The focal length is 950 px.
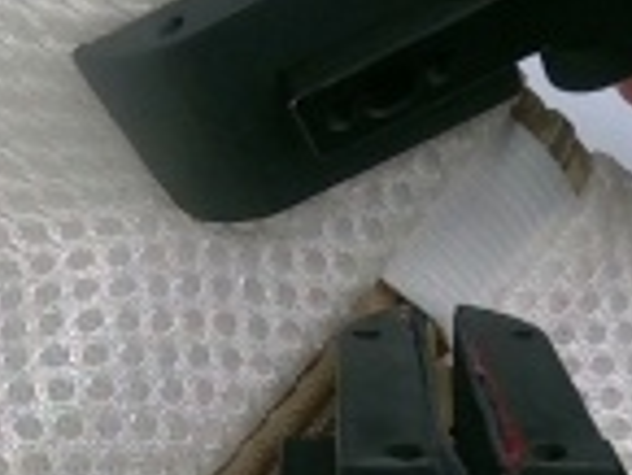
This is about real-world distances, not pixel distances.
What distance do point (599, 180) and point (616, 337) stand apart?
0.02 metres

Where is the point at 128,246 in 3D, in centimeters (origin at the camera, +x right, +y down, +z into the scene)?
(-2.2, 0.1, 11.3)

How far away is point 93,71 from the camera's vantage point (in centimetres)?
9.8

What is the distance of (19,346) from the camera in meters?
0.11

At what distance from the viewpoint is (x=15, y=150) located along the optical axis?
112mm

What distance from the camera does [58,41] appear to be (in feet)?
0.34

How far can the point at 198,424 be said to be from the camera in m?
0.11

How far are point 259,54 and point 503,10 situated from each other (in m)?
0.02

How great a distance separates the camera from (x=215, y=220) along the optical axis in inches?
4.14

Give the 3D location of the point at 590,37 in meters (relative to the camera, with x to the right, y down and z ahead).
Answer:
(0.025, -0.018, 0.086)

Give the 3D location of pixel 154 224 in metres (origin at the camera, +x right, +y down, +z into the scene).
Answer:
(-0.019, -0.001, 0.113)

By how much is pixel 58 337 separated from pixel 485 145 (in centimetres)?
5.6

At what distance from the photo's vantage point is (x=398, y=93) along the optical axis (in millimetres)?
91

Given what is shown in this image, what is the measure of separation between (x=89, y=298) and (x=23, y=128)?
0.02m

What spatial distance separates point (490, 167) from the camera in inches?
4.61

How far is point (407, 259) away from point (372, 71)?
2.7 centimetres

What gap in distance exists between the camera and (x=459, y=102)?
97 millimetres
